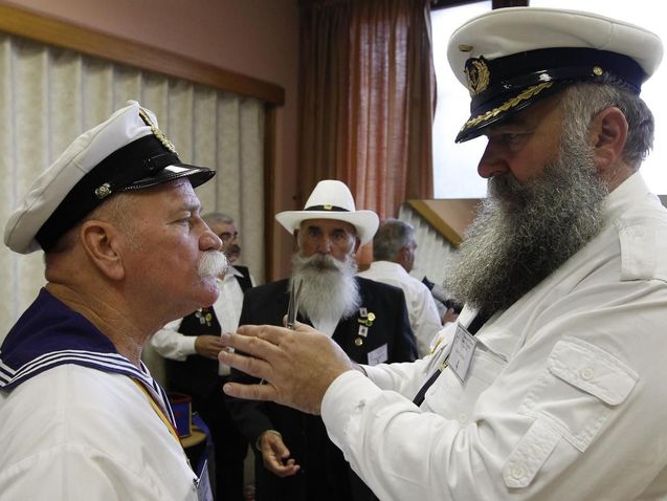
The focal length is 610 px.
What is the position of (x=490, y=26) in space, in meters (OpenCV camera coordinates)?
(0.31, -0.44, 1.20)

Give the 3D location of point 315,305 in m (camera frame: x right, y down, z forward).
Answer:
(-0.07, 0.22, 2.47)

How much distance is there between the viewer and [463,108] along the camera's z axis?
13.4 feet

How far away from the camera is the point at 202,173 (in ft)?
3.99

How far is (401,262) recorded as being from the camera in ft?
11.5

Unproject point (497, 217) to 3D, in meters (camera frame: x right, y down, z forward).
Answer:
(0.35, -0.07, 1.28)

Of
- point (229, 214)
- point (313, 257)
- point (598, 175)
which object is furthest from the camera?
point (229, 214)

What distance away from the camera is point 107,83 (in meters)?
3.15

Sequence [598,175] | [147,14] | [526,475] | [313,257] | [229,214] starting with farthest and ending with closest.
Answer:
[229,214]
[147,14]
[313,257]
[598,175]
[526,475]

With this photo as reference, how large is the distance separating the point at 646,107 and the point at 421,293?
2.13 metres

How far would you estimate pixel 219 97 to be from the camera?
387 centimetres

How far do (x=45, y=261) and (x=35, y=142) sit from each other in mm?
2022

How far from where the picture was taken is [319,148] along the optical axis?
14.3ft

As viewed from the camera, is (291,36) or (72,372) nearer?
(72,372)

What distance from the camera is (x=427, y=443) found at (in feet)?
3.12

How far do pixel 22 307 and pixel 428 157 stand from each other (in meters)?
2.56

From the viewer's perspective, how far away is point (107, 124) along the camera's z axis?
3.52 feet

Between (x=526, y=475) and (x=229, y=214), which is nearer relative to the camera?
(x=526, y=475)

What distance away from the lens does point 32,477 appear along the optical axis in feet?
2.51

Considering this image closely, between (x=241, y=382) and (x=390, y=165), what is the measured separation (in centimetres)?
225

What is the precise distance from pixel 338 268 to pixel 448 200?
153cm

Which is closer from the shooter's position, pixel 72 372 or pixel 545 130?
pixel 72 372

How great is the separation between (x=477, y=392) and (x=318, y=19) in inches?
148
